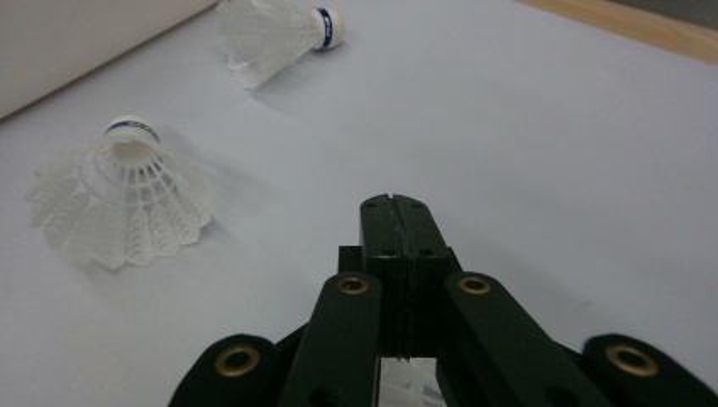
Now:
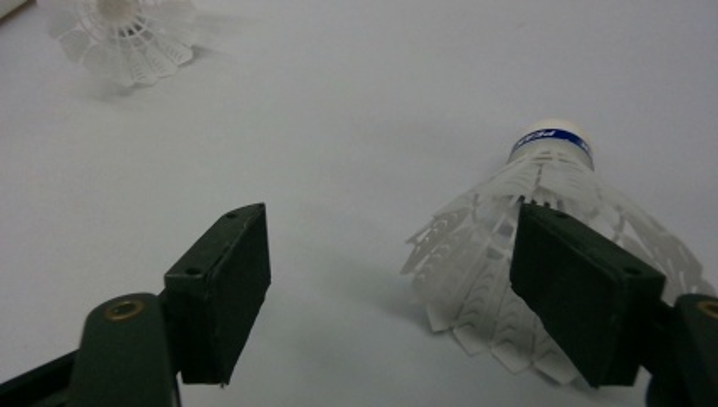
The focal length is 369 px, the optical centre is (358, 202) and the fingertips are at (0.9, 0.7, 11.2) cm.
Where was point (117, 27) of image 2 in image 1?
[130, 169]
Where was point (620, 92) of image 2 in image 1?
out of view
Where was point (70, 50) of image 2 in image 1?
[56, 231]
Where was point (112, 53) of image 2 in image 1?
[112, 213]
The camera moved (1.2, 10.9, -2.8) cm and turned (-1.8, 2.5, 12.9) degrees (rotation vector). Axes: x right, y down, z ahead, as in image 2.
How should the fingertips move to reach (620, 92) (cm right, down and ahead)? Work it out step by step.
Match in image 1: out of view, so can't triangulate
Depth ~ 15.9 cm
Right of the camera = (x - centre x) * depth / focal length = (620 - 358) * 15.9 / 369 = 11.3 cm
Down from the camera = (y - centre y) * depth / focal length = (92 - 202) * 15.9 / 369 = -4.7 cm
From the fingertips = (right, down, depth) - fingertips = (11.3, -4.7, 15.9) - (0.9, 0.7, 11.2) = (10.4, -5.4, 4.7) cm
Between the fingers? no
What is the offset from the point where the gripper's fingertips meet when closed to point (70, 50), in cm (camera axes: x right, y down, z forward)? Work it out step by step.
Match in image 1: (56, 231)
Lens distortion: small
Corrected for the turn = (56, 231) rotated by (1.8, -2.5, -12.9) degrees = (43, 291)
Shift in y = 291 - 50 = 241 px
Pixels from centre = 291 - 202 = 89 px
Depth = (focal length * move down - pixels from centre * move ahead) / shift = (369 * 10.9 - 89 * (-2.8)) / 241 = (4022.1 - (-249.2)) / 241 = 4271.3 / 241 = 17.7 cm
Right of the camera ~ -14.0 cm
Down from the camera ~ -7.4 cm
From the fingertips = (right, down, depth) - fingertips = (-14.0, -7.4, 17.7) - (0.9, 0.7, 11.2) = (-14.9, -8.1, 6.5) cm
Between the fingers? no
